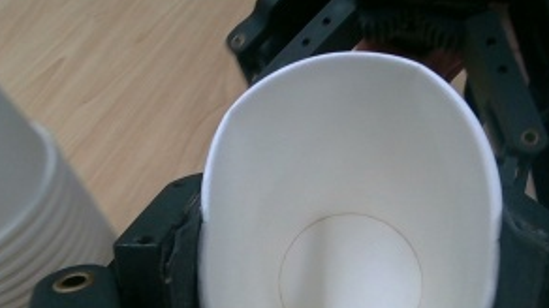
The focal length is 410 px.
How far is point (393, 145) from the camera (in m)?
0.114
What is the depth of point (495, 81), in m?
0.133
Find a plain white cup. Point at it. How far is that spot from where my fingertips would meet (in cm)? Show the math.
Where the fingertips would meet: at (348, 215), depth ≈ 11.2 cm
Plain white cup: at (352, 184), depth ≈ 13.2 cm
Forward = object depth − fingertip depth = 13.2 − 11.2 = 2.0 cm
Right of the fingertips ≈ 0.3 cm
Down from the fingertips ≈ -1.0 cm
Straight-line distance = √(forward² + right² + down²) = √(2.0² + 0.3² + (-1.0)²) = 2.3 cm
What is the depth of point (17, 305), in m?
0.139
